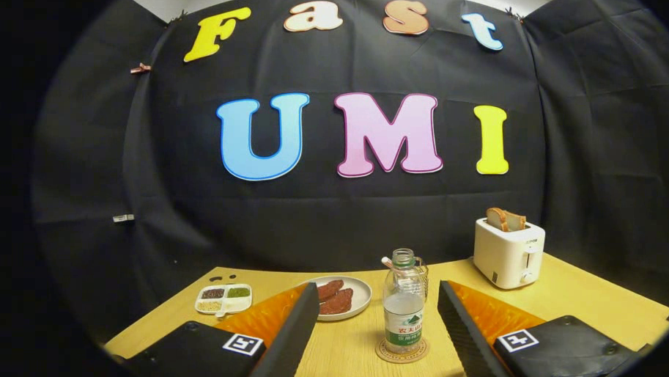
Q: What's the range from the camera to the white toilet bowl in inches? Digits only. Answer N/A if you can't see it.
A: N/A
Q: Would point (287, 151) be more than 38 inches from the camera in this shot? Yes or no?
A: No
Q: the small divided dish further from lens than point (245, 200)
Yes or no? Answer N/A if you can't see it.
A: No
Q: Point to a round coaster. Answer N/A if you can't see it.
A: (402, 353)
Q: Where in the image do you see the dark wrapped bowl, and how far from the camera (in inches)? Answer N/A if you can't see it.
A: N/A
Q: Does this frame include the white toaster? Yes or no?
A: Yes
